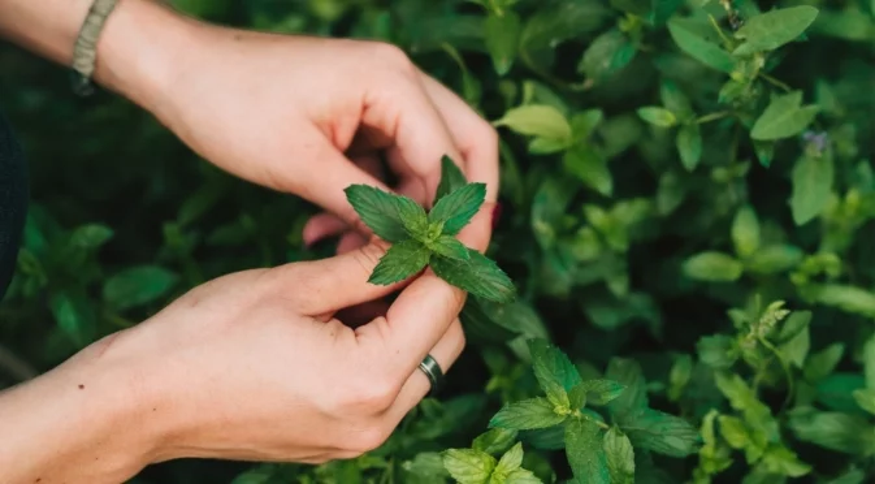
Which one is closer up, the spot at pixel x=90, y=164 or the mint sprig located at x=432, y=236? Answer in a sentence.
For the spot at pixel x=90, y=164 versus the mint sprig located at x=432, y=236, closer to the camera is the mint sprig located at x=432, y=236.
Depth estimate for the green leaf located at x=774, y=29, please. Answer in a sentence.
The green leaf located at x=774, y=29 sits 61.6 centimeters from the camera.
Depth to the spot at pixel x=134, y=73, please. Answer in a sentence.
The spot at pixel x=134, y=73 has a depth from the camera of 66.9 centimeters.
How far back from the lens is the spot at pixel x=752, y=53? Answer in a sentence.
The distance from the camera to the spot at pixel x=752, y=53 is 63.1 centimeters.
